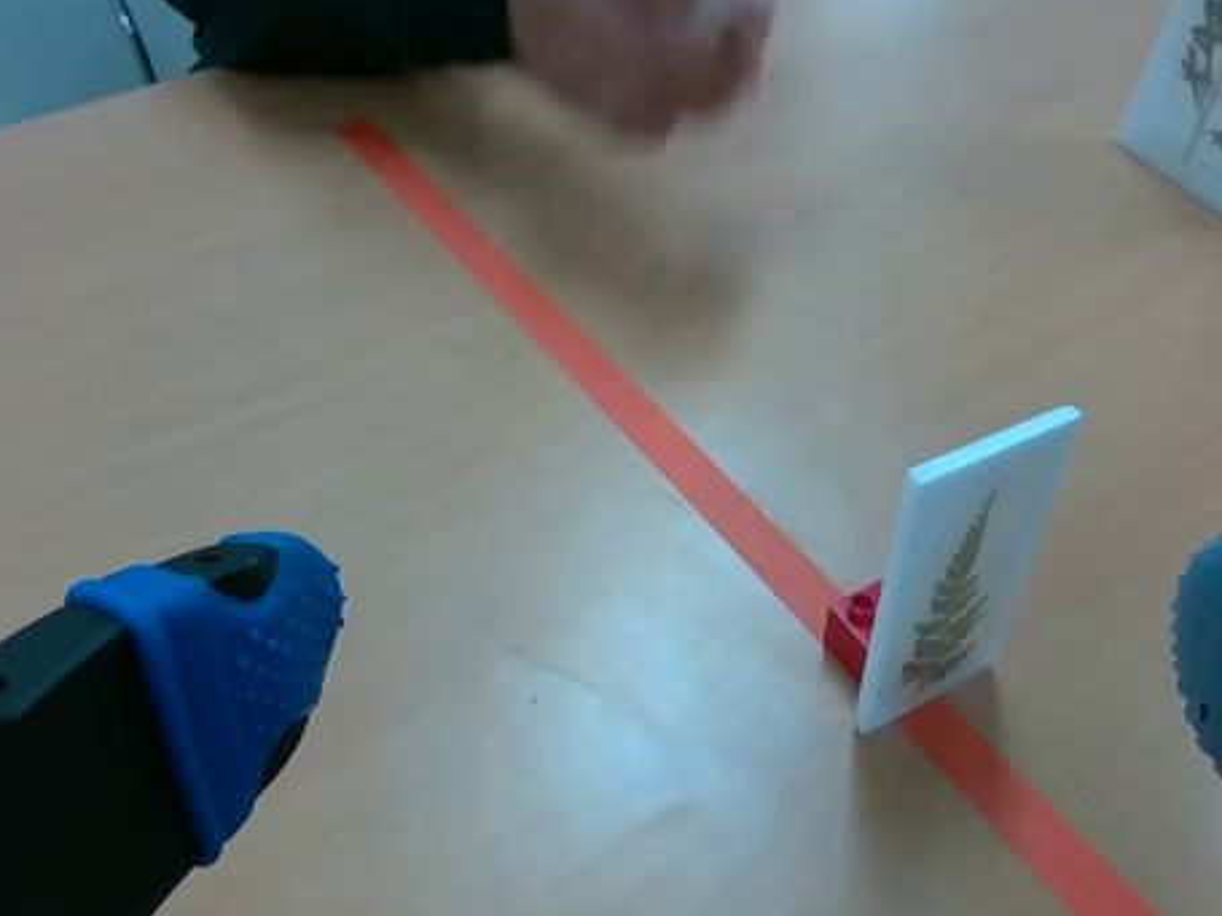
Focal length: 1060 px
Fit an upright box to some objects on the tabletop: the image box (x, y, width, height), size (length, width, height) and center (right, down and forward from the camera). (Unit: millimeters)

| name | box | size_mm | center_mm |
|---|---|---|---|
| white card with leaf | [857, 408, 225, 325] | [59, 22, 101] | [99, 38, 296] |

